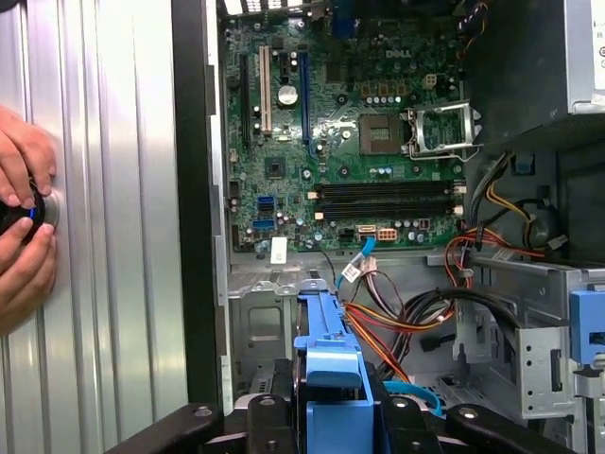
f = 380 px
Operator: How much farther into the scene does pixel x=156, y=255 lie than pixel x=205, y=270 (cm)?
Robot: 17.4
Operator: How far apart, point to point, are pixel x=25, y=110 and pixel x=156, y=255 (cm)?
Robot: 21.0
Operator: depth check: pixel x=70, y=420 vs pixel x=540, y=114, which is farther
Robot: pixel x=70, y=420
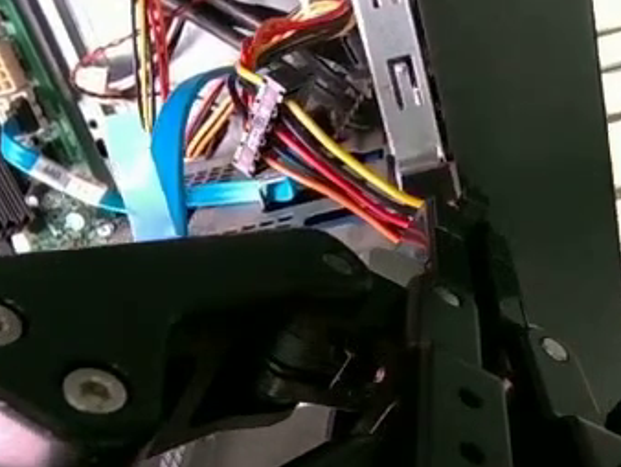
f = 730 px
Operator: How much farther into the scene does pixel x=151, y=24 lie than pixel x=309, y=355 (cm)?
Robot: 14.3
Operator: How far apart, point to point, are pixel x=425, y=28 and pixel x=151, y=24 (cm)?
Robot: 12.8
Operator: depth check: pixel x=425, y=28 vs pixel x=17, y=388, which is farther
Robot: pixel x=425, y=28
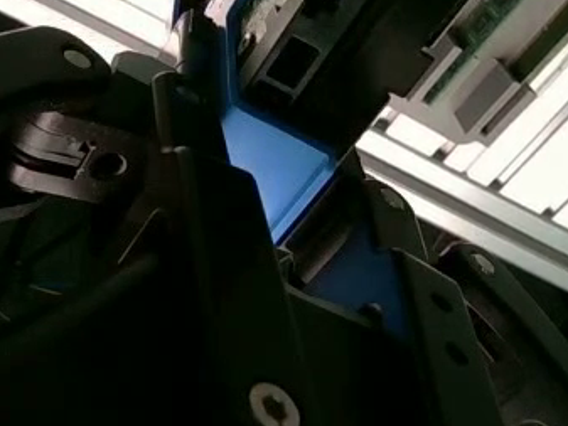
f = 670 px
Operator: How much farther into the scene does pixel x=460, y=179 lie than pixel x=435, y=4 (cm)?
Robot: 27.4
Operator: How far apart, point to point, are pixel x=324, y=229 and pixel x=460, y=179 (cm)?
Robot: 27.8
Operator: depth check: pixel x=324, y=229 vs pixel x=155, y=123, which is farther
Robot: pixel x=324, y=229
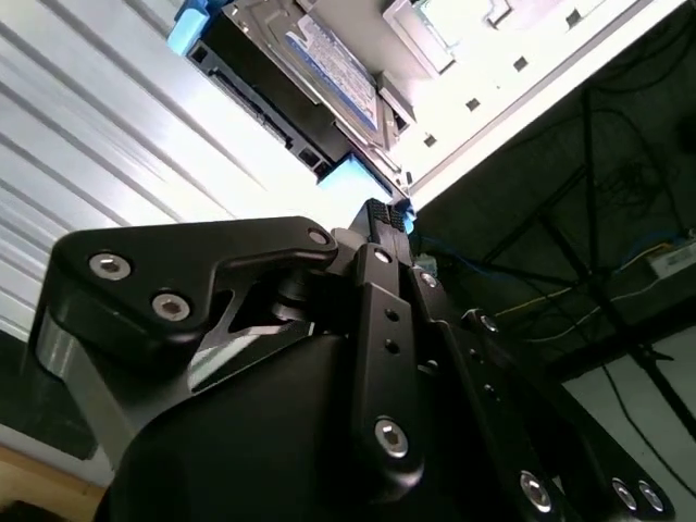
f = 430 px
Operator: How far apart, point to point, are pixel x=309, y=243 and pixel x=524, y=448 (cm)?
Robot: 6.6
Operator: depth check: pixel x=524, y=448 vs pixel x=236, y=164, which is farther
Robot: pixel x=236, y=164
